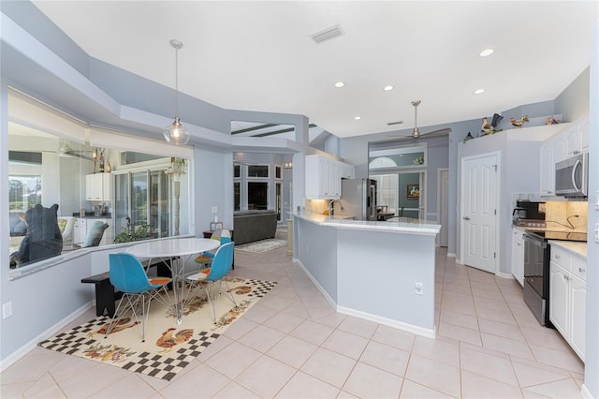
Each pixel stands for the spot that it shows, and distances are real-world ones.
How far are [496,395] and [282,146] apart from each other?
4.13m

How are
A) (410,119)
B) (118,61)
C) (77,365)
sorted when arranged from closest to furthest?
(77,365) → (118,61) → (410,119)

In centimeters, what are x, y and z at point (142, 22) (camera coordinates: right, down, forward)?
(-148, -167, 238)

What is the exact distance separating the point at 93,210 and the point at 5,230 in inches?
61.7

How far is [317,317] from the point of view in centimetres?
287

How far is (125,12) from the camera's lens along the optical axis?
2258 millimetres

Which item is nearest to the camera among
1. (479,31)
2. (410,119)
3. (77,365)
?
(77,365)

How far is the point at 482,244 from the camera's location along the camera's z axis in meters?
4.66

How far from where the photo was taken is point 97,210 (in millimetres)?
3854

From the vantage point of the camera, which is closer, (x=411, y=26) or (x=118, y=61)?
(x=411, y=26)

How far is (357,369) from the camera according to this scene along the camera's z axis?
79.0 inches

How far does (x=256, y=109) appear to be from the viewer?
4.72 meters

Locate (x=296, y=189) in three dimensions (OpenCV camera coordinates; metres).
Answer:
(-0.07, -0.20, 5.20)

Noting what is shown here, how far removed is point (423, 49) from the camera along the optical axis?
2789mm

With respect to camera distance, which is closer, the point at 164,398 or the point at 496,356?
the point at 164,398

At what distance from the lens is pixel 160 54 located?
116 inches

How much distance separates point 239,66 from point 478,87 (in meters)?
3.52

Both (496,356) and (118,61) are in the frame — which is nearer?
(496,356)

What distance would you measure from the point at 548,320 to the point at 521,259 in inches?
54.2

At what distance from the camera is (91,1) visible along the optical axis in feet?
7.02

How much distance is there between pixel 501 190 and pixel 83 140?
633 centimetres

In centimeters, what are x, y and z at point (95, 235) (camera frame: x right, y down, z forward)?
(-279, 49, 346)

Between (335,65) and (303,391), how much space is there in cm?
333
